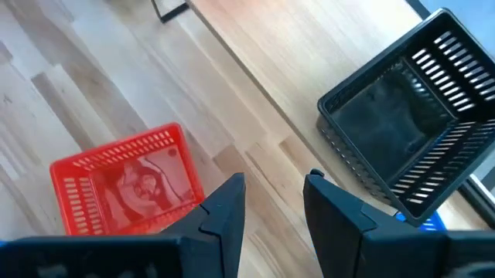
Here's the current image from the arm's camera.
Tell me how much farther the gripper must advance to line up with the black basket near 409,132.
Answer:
13.9 cm along the approach axis.
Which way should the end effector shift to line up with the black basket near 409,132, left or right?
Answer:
Confirmed: right.
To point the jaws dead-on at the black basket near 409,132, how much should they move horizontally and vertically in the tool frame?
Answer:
It's 14.6 cm to the right and 2.4 cm down.
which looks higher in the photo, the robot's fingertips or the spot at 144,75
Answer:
In the photo, the spot at 144,75 appears higher than the robot's fingertips.
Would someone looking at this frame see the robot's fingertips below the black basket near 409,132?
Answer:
Yes.
